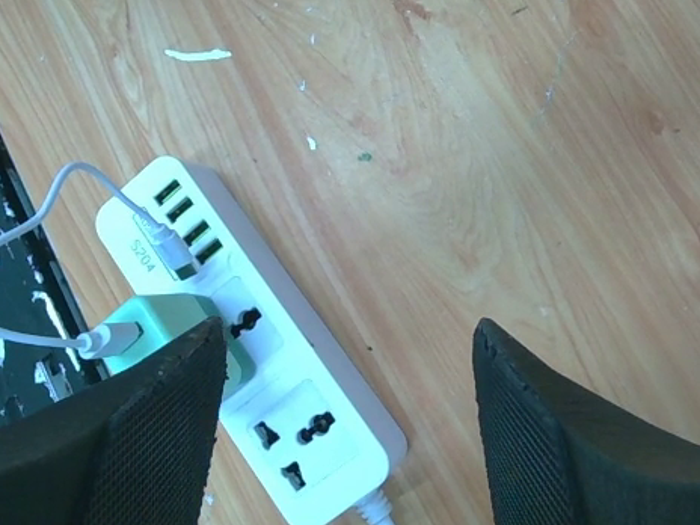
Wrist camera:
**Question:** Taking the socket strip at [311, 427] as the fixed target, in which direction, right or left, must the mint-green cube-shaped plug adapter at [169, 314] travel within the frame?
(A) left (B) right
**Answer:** (B)

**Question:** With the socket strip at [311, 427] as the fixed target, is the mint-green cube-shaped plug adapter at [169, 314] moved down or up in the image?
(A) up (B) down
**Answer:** (B)

